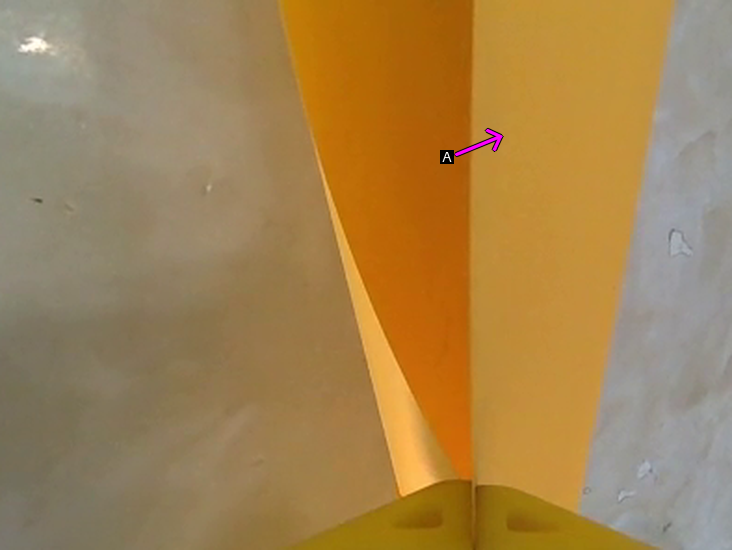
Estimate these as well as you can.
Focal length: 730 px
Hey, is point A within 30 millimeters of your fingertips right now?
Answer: No
